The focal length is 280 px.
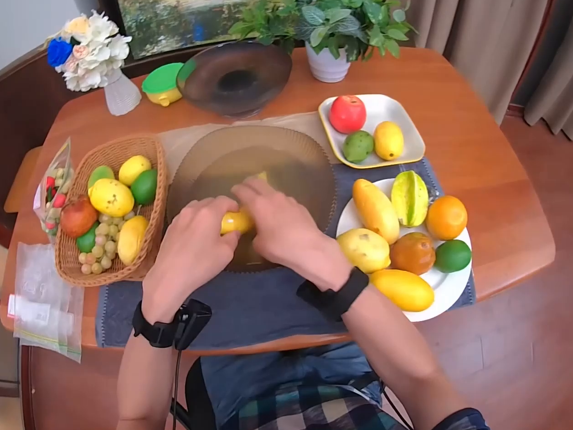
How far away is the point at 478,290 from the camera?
16.23 inches

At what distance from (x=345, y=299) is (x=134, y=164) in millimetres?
442

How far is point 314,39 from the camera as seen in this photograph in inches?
17.02

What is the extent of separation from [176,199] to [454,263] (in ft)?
1.576

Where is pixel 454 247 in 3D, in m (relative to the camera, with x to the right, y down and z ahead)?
(0.269, 0.054, 0.389)

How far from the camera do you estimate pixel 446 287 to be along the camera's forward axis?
0.402 meters

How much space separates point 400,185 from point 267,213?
250 mm

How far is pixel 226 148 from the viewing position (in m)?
0.462

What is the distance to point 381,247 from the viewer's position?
38.8 centimetres

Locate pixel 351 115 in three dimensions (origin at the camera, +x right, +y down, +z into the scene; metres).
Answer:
(0.131, -0.192, 0.518)

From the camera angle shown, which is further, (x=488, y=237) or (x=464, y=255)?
(x=488, y=237)

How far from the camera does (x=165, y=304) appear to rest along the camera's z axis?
26.2 cm

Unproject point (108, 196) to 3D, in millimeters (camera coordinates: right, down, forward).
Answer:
(-292, -28, 395)

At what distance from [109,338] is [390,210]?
20.27 inches

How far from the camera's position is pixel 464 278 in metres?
0.405

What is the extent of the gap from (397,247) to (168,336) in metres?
0.339

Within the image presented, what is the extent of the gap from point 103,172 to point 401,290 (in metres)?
0.559

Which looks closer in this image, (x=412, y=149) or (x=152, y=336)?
(x=152, y=336)

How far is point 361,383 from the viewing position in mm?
465

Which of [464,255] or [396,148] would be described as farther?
[396,148]

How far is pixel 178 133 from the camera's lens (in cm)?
57.8
